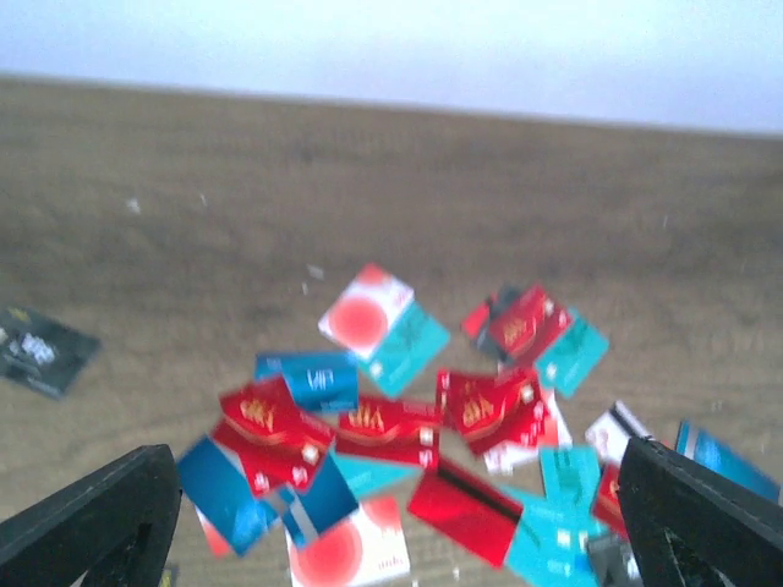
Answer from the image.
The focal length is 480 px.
Measured from the camera, the black card at [44, 354] is 38 cm away.
Measured from the camera, the glossy red card at [453, 500] is 38 cm away.
Edge to edge, the glossy red card at [453, 500] spans 5 cm.
Along its longest axis, the glossy red card at [453, 500] measures 9 cm.
